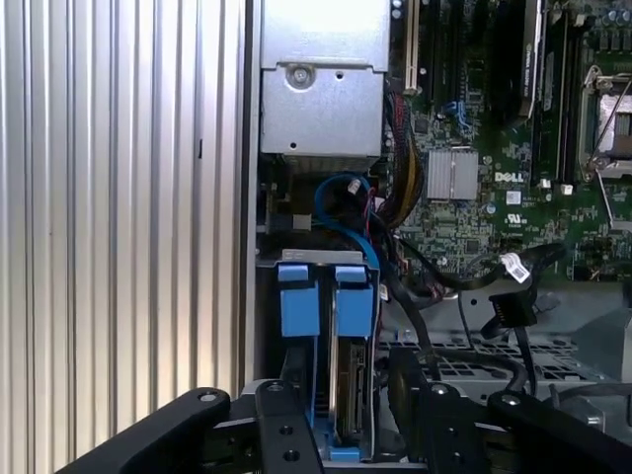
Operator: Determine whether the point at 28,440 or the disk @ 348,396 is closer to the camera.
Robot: The disk @ 348,396
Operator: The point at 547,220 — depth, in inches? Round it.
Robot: 14 in
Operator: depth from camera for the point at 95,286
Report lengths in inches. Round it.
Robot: 15 in
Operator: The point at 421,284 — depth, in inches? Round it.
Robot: 14 in
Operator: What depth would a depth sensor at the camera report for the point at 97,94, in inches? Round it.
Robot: 14 in
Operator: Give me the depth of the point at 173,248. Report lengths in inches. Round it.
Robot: 15 in
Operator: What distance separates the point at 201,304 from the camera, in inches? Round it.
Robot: 15 in
